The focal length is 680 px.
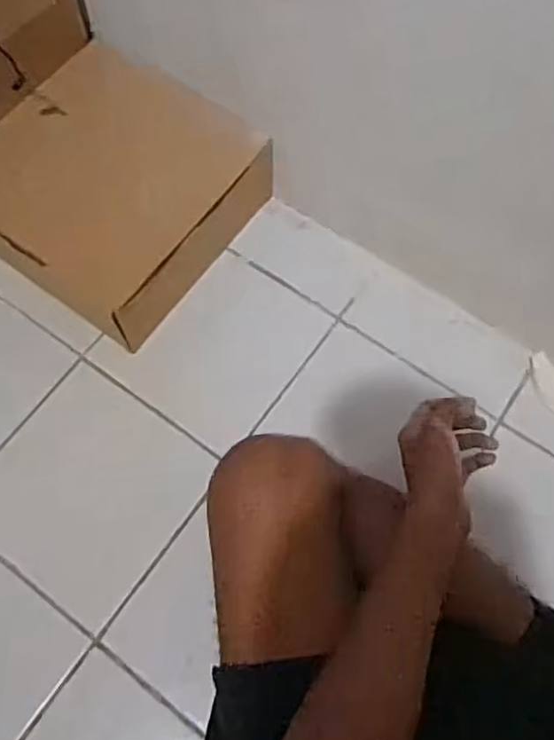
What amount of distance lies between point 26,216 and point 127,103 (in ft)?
0.576

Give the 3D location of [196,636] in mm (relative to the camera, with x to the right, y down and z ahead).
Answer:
(-77, 254, 660)

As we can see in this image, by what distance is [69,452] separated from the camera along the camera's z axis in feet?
2.291

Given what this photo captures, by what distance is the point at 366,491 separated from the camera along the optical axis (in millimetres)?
571

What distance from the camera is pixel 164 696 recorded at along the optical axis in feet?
2.098

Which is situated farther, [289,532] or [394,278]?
[394,278]

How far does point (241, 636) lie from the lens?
551 mm

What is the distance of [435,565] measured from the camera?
0.529 metres

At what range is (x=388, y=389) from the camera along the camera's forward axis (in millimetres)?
716

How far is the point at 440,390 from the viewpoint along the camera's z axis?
715 millimetres

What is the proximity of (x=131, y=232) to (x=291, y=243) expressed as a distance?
0.185 meters

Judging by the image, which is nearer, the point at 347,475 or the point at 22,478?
the point at 347,475

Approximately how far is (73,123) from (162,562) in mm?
460

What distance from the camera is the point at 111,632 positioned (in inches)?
25.02

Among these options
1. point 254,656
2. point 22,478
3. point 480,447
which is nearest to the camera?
point 254,656

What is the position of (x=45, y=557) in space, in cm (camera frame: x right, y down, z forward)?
(-22.7, 18.3, 66.8)

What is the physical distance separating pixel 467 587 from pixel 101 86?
61.2 cm

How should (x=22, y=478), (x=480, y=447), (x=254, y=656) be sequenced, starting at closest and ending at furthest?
1. (x=254, y=656)
2. (x=480, y=447)
3. (x=22, y=478)

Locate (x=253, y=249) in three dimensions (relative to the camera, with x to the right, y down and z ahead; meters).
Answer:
(-0.028, -0.140, 0.776)

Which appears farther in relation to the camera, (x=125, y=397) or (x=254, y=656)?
(x=125, y=397)

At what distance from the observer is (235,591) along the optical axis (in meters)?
0.564

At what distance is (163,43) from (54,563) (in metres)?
0.559

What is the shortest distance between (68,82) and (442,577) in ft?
2.009
